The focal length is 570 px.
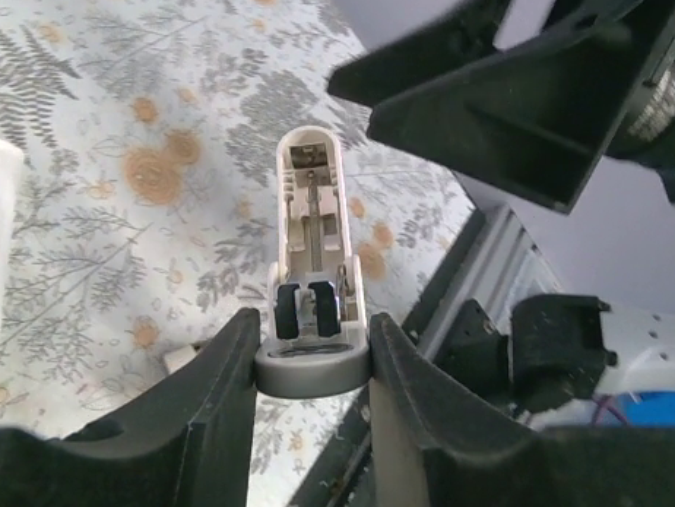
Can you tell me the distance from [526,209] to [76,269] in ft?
1.99

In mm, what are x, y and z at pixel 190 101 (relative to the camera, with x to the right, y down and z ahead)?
(-120, -124, 459)

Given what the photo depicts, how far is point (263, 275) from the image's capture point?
0.45 meters

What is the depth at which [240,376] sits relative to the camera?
0.320ft

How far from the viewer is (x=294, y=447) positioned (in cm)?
40.7

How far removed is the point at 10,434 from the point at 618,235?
31.65 inches

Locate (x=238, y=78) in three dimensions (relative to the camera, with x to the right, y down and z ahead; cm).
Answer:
(-8.9, -15.8, 50.8)

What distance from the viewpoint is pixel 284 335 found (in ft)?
0.43

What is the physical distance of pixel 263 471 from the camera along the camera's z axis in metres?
0.38

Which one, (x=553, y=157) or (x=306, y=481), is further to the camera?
(x=306, y=481)

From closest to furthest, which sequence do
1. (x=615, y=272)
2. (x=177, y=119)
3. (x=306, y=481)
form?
1. (x=306, y=481)
2. (x=177, y=119)
3. (x=615, y=272)

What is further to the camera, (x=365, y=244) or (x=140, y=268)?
(x=365, y=244)

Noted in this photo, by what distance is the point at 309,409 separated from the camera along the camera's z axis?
0.43 m

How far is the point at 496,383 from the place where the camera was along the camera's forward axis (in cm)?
50.1

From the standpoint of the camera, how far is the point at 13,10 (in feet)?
1.24

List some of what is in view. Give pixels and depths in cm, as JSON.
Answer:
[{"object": "white stapler", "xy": [316, 219], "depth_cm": 18.4}]

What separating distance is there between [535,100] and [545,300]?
30.6 centimetres

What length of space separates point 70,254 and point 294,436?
0.650 feet
